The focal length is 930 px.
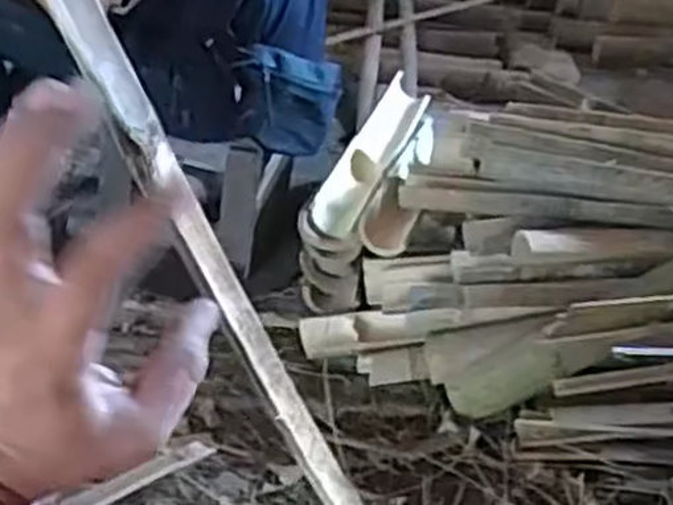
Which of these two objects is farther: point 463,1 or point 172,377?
point 463,1

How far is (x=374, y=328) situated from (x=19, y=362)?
110.8cm

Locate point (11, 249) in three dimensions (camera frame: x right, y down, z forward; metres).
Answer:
(-0.120, -0.001, 0.344)

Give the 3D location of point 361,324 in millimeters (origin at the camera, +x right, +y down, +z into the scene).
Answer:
(39, 113, 1465)

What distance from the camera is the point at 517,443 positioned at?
1.28 m

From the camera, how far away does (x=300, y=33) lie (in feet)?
4.78

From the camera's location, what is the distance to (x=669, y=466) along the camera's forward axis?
4.038ft

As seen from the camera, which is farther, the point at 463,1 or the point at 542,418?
the point at 463,1

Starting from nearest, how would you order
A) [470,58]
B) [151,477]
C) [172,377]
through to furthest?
[172,377]
[151,477]
[470,58]

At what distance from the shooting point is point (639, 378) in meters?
1.28

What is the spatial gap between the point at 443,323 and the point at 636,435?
0.31 meters

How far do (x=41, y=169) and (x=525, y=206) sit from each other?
1106 millimetres

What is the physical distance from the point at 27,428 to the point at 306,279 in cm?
113.5

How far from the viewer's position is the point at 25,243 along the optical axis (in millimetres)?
345

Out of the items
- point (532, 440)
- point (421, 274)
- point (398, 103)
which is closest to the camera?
point (532, 440)

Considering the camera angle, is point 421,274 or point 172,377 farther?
point 421,274

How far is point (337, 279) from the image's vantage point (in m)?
1.46

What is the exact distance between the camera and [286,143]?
1.43 meters

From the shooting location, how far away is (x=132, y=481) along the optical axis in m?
1.15

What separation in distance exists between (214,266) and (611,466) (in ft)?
3.02

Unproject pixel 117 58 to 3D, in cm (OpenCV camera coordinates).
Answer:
(-9.8, -8.6, 41.6)

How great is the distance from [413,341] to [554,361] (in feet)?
0.68

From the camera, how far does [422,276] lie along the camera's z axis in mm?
1414
